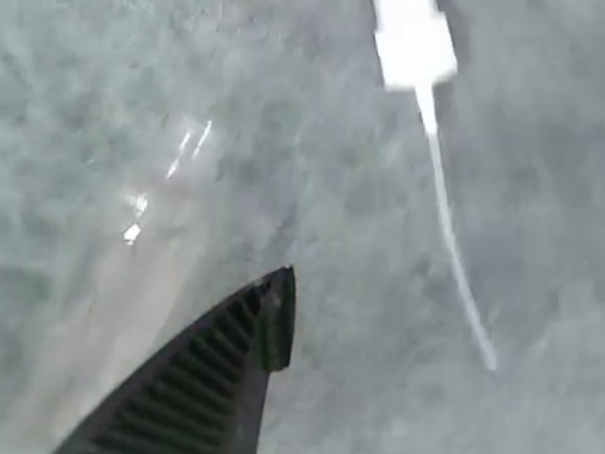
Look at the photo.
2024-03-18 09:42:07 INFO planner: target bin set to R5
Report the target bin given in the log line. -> R5
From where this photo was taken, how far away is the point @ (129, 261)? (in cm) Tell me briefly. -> About 23.0 cm.
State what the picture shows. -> A black ribbed gripper finger above a greyish surface, with a white thin-tubed item and a shiny transparent object nearby.
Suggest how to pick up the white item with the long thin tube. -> Grip its wider white end gently.
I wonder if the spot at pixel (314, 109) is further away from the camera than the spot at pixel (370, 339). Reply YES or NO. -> NO.
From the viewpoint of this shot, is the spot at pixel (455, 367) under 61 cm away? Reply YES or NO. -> YES.
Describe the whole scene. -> A dark, ribbed gripper finger reaches in from the bottom over a mottled grey-green surface. At the upper right is a white piece with a long thin tube extending from it. On the left is a blurry, see-through object with bright reflections.
